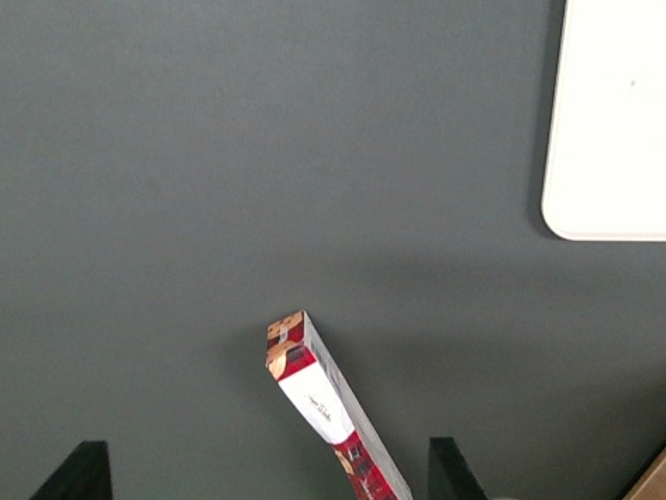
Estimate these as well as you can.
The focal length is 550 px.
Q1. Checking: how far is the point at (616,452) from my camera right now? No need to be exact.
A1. around 57 cm

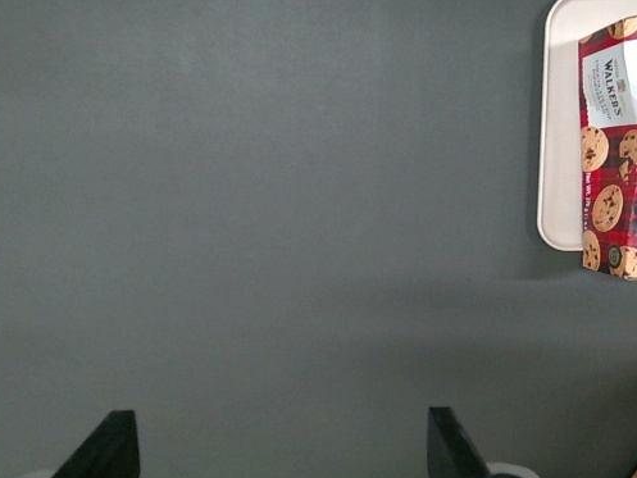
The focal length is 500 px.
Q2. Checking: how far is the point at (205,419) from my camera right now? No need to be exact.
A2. around 62 cm

